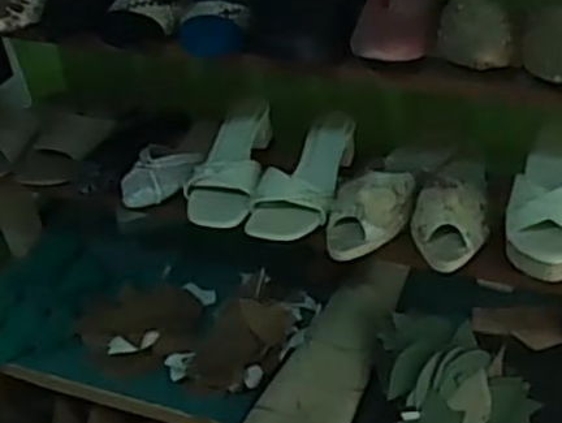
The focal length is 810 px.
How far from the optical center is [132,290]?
4.203ft

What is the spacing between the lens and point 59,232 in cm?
140.9

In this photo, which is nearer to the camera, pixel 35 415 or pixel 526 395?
pixel 526 395

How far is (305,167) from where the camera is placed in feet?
3.33

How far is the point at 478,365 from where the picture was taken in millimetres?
1052

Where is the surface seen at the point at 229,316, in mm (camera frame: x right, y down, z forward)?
(-74, 152, 1173)

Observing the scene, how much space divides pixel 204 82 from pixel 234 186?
0.33m

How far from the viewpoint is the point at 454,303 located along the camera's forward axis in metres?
1.19

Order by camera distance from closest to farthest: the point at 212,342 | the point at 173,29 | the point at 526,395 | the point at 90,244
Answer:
the point at 173,29 → the point at 526,395 → the point at 212,342 → the point at 90,244

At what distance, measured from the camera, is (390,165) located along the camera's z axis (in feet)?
3.50

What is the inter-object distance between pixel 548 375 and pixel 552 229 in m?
0.38

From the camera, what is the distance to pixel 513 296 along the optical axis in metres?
1.21

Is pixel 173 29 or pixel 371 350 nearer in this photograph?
pixel 173 29

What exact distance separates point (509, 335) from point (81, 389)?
635mm

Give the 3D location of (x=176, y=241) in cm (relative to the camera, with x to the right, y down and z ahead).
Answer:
(-17.5, 5.0, 136.1)

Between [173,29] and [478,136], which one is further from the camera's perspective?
[478,136]

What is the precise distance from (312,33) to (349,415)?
1.608 feet

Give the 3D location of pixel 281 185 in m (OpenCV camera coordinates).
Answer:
(0.001, -0.032, 1.001)

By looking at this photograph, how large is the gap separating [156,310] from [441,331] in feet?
1.43

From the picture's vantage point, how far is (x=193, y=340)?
1.18m

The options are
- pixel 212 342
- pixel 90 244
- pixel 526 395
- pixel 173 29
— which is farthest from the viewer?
pixel 90 244

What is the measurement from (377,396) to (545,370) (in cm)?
29.3

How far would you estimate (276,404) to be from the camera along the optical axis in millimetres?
1036
